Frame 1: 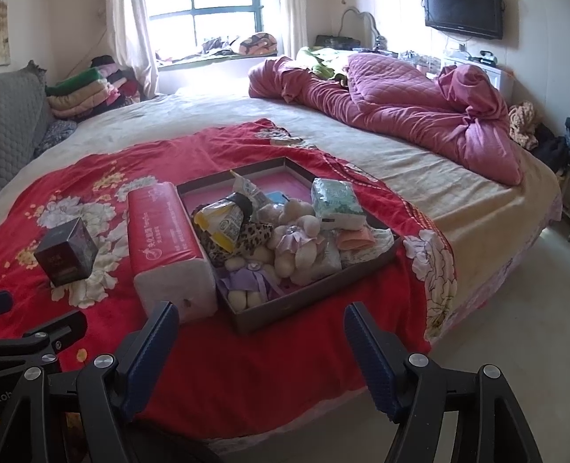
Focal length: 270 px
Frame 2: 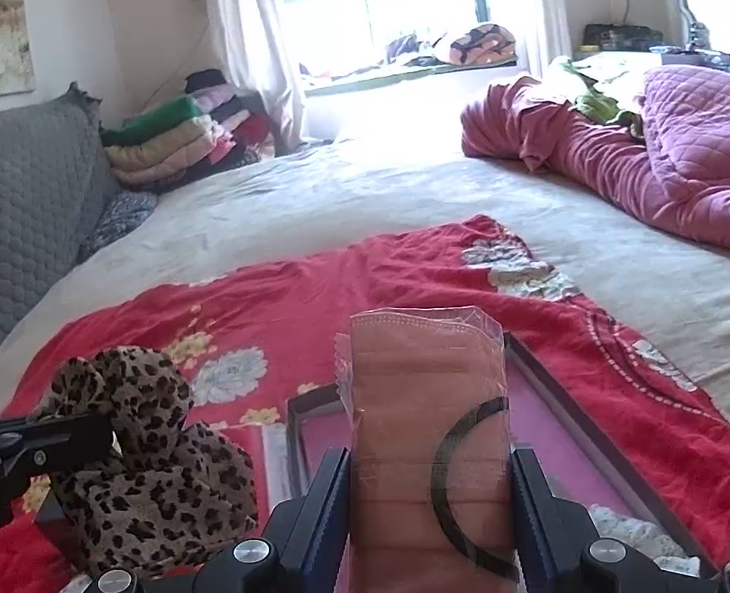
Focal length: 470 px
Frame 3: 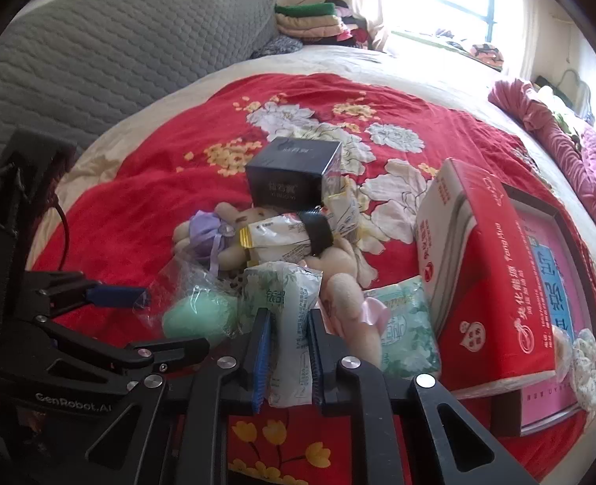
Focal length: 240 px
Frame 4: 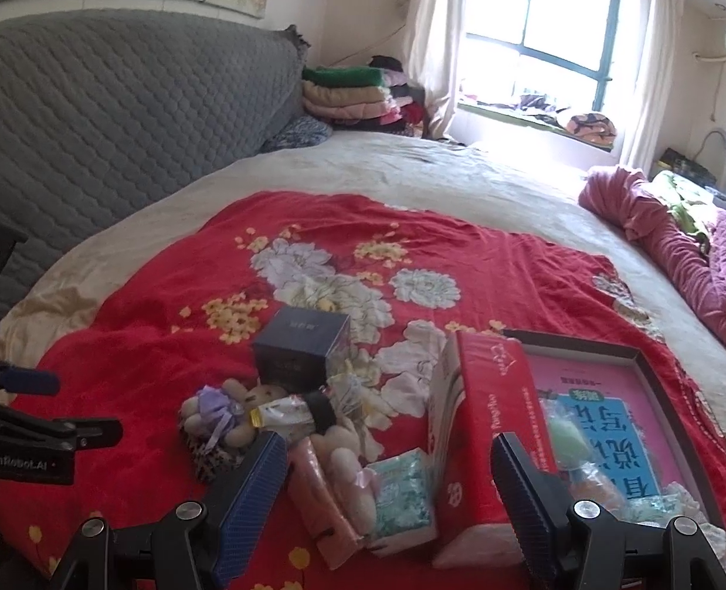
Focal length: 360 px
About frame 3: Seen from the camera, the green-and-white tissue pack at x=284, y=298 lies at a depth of 11.5 cm.
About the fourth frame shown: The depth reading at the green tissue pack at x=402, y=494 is 21.8 cm.
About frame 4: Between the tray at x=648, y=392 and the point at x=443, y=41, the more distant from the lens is the point at x=443, y=41.
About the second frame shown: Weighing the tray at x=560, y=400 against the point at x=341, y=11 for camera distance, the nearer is the tray at x=560, y=400.
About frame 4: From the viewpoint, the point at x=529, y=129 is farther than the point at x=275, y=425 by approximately 231.7 cm.
